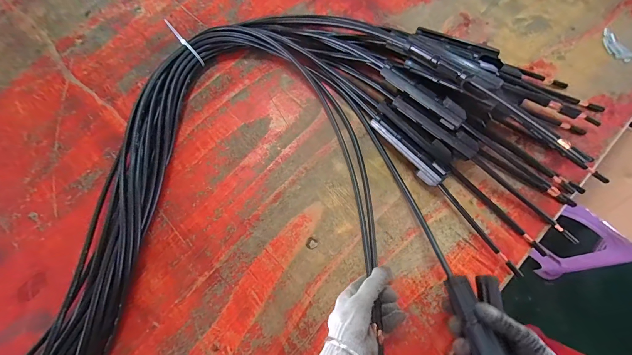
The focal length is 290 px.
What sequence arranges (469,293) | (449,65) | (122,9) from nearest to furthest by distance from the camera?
(469,293) < (449,65) < (122,9)

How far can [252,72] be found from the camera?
0.578 meters

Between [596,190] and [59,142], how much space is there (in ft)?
3.656

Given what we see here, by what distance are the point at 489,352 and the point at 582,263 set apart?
1.021 meters

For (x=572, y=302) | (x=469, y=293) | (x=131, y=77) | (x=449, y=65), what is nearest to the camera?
(x=469, y=293)

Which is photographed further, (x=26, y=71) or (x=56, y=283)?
(x=26, y=71)

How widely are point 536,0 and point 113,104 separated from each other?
90.1cm

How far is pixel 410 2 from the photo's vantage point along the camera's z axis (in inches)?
24.58

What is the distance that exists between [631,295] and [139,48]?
178.6cm

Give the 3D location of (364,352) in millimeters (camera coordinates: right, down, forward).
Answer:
(58, 207, 340)

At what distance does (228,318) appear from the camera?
1.431ft

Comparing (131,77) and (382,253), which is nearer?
(382,253)

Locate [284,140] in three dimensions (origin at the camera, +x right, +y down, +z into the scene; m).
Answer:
(-0.057, -0.069, 0.530)

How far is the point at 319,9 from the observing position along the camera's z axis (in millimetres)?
626

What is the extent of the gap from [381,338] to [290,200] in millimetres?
244

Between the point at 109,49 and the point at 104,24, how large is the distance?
0.076 m

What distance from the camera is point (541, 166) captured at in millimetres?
472

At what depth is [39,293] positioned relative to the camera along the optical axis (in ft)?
1.472

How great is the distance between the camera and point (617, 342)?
1.051 m

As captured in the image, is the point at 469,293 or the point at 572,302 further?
the point at 572,302

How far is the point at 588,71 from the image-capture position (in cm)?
54.8

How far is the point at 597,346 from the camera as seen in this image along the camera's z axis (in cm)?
105.0

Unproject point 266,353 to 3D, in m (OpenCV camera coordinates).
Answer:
(-0.072, 0.257, 0.421)
